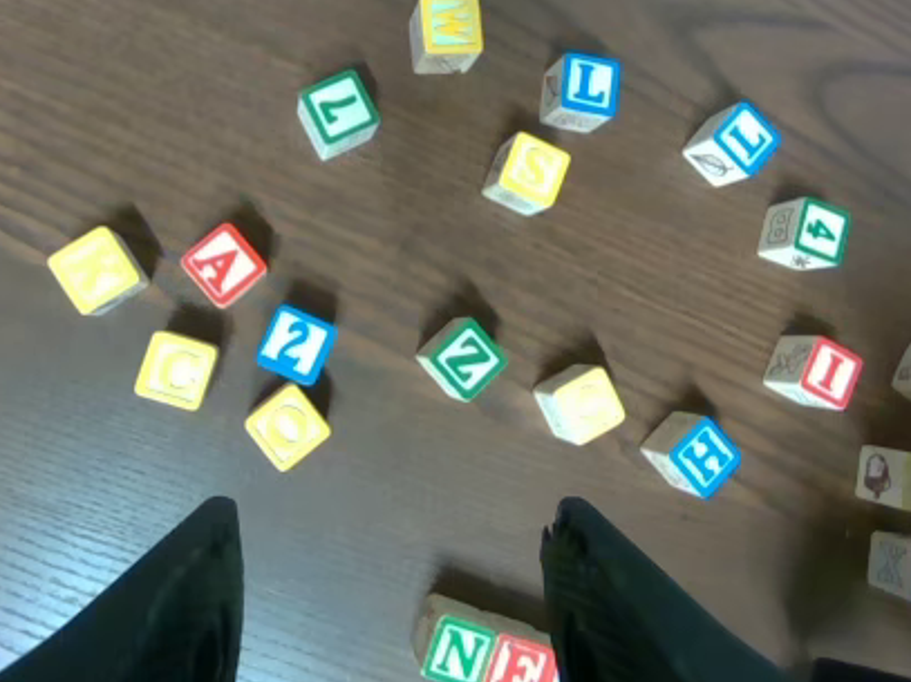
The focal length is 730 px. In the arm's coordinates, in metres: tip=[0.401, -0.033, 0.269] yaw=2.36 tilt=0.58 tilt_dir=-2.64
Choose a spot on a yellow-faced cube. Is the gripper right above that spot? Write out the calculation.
Yellow-faced cube: at (285, 425)
Going straight down, the gripper lands at: (286, 406)
Gap right in the picture: about 0.000 m
Gap up in the picture: about -0.008 m
Picture right, in the arm's axes = (cos(yaw), sin(yaw)) = (cos(2.36), sin(2.36)) = (-0.710, 0.704)
Picture up, in the arm's axes = (-sin(yaw), cos(yaw)) = (-0.704, -0.710)
Move = gap right * picture right + gap up * picture up = 0.000 * (-0.710, 0.704) + (-0.008) * (-0.704, -0.710) = (0.006, 0.006) m
Target = tip + move = (0.401, -0.033) + (0.006, 0.006) = (0.407, -0.027) m
Length of the move = sqrt(0.006^2 + 0.006^2) = 0.008 m
Lined up (within 0.02 m)? 0.008 < 0.02, so yes
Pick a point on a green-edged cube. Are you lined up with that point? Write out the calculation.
Green-edged cube: at (334, 103)
Going straight down, the gripper lands at: (286, 406)
Gap right in the picture: about 0.019 m
Gap up in the picture: about 0.144 m
Picture right, in the arm's axes = (cos(yaw), sin(yaw)) = (cos(2.36), sin(2.36)) = (-0.710, 0.704)
Picture up, in the arm's axes = (-sin(yaw), cos(yaw)) = (-0.704, -0.710)
Move = gap right * picture right + gap up * picture up = 0.019 * (-0.710, 0.704) + 0.144 * (-0.704, -0.710) = (-0.115, -0.089) m
Target = tip + move = (0.401, -0.033) + (-0.115, -0.089) = (0.286, -0.122) m
Length of the move = sqrt((-0.115)^2 + (-0.089)^2) = 0.145 m
Lined up (within 0.02 m)? 0.145 >= 0.02, so no
